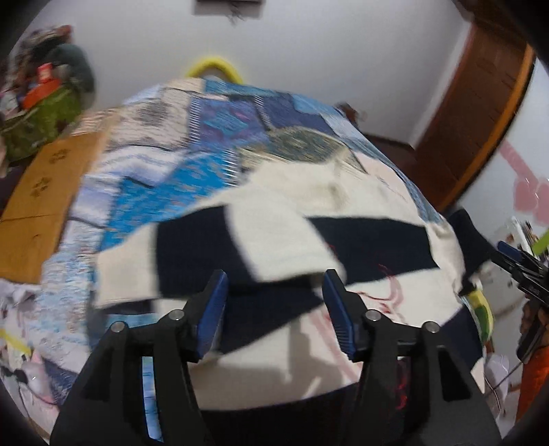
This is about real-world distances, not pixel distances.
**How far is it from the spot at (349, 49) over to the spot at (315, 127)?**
From the spot at (349, 49) to the spot at (315, 127) it is 46.9 inches.

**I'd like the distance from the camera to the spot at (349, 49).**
From where the picture was taken, the spot at (349, 49) is about 42.7 inches away.

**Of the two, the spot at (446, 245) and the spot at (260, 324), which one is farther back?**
Depth comparison of the spot at (446, 245) and the spot at (260, 324): the farther is the spot at (446, 245).

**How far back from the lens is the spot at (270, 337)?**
The spot at (270, 337) is at a depth of 6.2 inches.

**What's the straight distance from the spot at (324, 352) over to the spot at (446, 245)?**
The direct distance between the spot at (324, 352) and the spot at (446, 245) works out to 13.6 inches.

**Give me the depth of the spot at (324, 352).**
The spot at (324, 352) appears at a camera distance of 5.8 inches.

